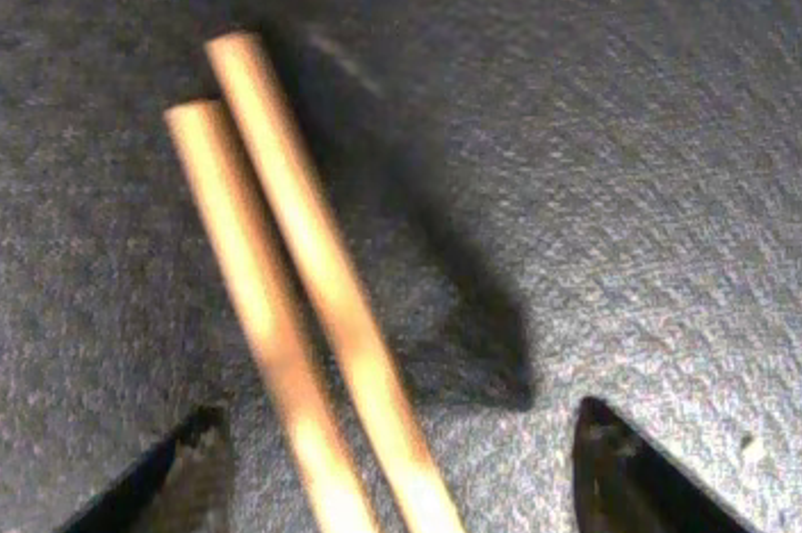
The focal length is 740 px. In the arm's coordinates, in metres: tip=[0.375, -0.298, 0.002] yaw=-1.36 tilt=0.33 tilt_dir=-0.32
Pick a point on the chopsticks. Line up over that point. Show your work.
Chopsticks: at (267, 258)
Spot straight below the gripper: (402, 438)
Error right in the picture ~ -0.016 m
Error up in the picture ~ 0.024 m
Picture right, in the arm's axes = (cos(yaw), sin(yaw)) = (cos(-1.36), sin(-1.36)) = (0.209, -0.978)
Picture up, in the arm's axes = (-sin(yaw), cos(yaw)) = (0.978, 0.209)
Move = error right * picture right + error up * picture up = -0.016 * (0.209, -0.978) + 0.024 * (0.978, 0.209) = (0.020, 0.021) m
Target = tip + move = (0.375, -0.298) + (0.020, 0.021) = (0.395, -0.277) m
Distance to move = sqrt(0.020**2 + 0.021**2) = 0.029 m
Already lined up (within 0.02 m)? 0.029 >= 0.02, so no
